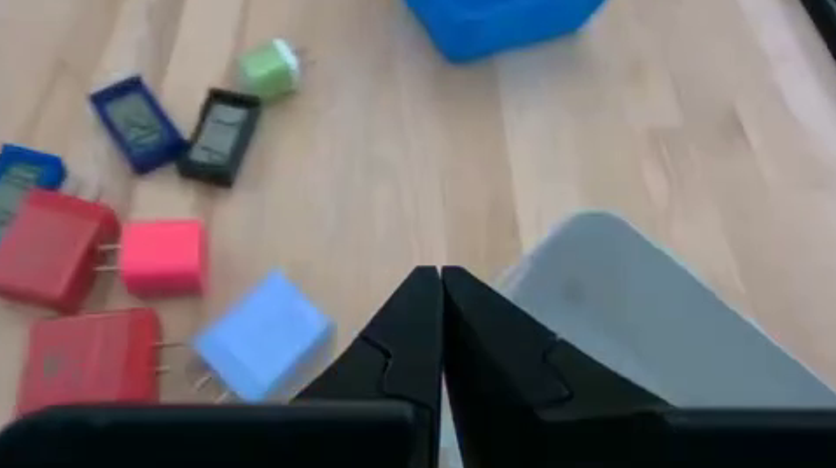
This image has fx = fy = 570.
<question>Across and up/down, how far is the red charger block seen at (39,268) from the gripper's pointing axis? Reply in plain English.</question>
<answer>Aligning the claw with the red charger block seen at (39,268) in gripper coordinates takes 0.180m to the left and 0.077m down.</answer>
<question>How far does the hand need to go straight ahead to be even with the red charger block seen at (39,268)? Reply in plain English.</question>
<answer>Projected onto the approach axis, the distance from the fingertips to the red charger block seen at (39,268) comes to 0.149m.</answer>
